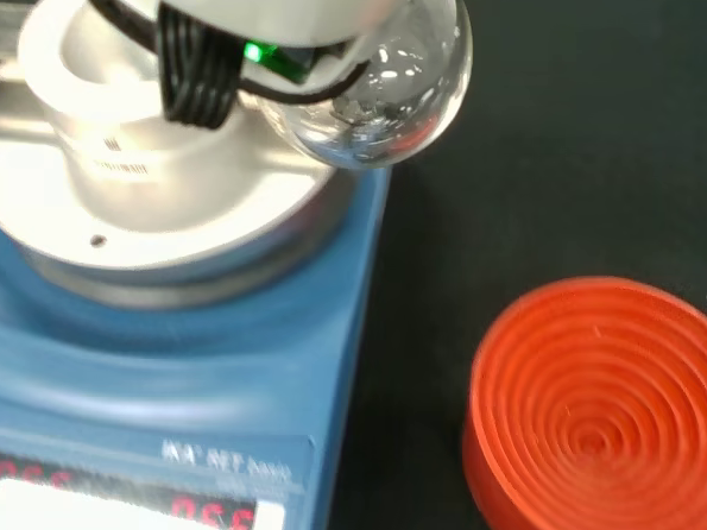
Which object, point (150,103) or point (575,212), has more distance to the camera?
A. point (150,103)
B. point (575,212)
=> B
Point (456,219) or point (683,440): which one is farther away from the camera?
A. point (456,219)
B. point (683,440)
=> A
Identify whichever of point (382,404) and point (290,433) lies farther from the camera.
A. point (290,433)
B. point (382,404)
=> B
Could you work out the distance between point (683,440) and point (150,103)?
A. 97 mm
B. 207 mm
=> B
